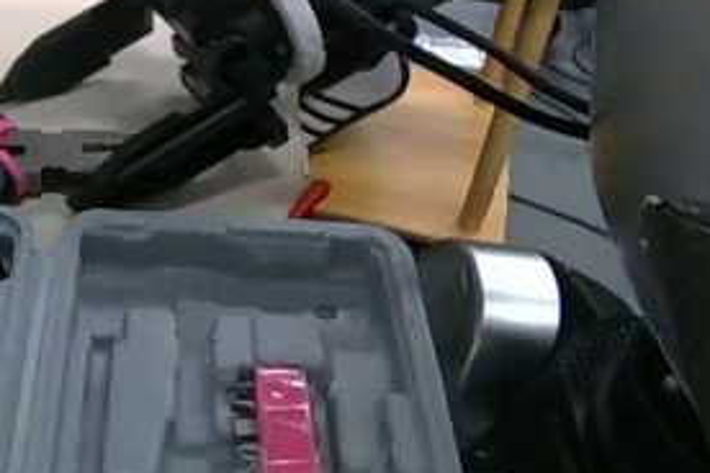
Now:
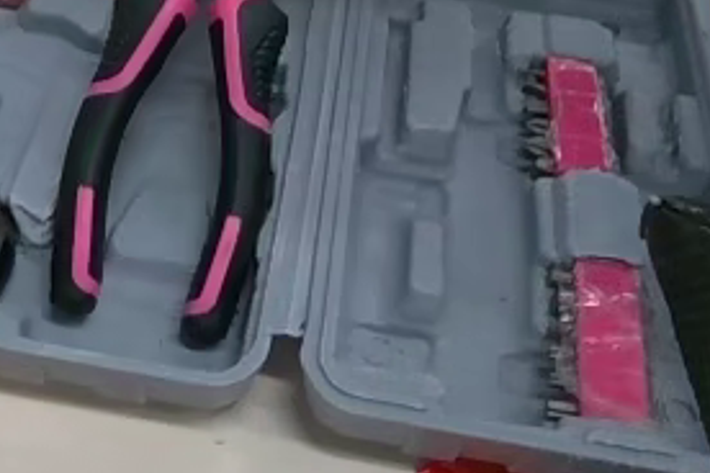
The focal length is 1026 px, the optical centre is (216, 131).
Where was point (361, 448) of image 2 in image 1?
out of view
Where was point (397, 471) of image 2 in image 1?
out of view
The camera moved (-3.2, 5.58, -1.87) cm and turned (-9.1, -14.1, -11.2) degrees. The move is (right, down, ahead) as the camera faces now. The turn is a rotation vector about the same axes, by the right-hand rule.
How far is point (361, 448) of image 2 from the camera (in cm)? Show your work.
Same point in image 1: out of view, so can't triangulate
Estimated depth ≈ 24.7 cm
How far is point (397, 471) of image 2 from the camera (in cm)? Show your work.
Same point in image 1: out of view, so can't triangulate
Estimated depth ≈ 24.4 cm
